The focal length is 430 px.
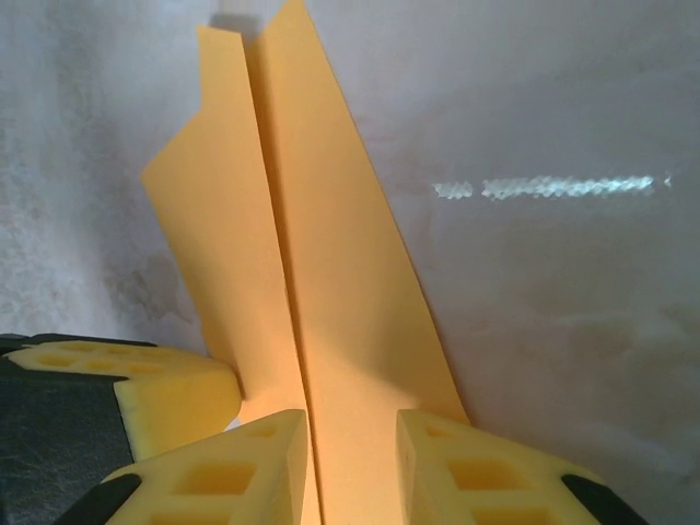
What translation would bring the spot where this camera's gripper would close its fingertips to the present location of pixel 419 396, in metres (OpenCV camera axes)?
(0.014, -0.007, 0.001)

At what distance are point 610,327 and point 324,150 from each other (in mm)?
65

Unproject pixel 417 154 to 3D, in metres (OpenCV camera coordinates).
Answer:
(0.013, -0.021, 0.081)

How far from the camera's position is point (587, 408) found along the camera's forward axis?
0.072 m

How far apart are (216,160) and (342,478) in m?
0.095

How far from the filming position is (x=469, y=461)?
0.229 feet

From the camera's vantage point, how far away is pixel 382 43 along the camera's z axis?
0.262 ft

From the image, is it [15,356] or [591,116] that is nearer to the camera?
[591,116]

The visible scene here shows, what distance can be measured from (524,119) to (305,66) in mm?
49

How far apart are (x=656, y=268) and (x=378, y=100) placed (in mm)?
55

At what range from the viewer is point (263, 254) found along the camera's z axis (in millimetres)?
117

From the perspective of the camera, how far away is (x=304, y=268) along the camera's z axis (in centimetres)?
10.8

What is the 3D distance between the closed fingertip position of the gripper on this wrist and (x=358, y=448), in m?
0.021

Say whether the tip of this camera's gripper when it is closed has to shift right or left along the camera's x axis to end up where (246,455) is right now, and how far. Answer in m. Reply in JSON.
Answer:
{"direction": "left", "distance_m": 0.018}

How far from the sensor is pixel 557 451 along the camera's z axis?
0.253ft

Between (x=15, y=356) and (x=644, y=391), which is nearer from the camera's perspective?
(x=644, y=391)

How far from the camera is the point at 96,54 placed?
15.2 centimetres

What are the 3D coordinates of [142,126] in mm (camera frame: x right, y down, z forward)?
(-69, -47, 142)

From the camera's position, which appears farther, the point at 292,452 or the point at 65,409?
the point at 65,409

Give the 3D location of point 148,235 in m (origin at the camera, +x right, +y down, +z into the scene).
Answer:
(-0.075, -0.012, 0.158)

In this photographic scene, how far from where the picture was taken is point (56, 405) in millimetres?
101

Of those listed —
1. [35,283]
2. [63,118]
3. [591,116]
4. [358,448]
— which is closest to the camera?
[591,116]

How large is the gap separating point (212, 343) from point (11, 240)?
0.237m

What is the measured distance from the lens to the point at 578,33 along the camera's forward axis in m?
0.060

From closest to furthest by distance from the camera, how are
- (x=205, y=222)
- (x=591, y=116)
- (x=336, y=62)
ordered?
1. (x=591, y=116)
2. (x=336, y=62)
3. (x=205, y=222)

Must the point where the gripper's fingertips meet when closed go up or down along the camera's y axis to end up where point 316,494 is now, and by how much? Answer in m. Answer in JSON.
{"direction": "down", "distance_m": 0.033}

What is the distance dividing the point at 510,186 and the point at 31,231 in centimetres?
28.5
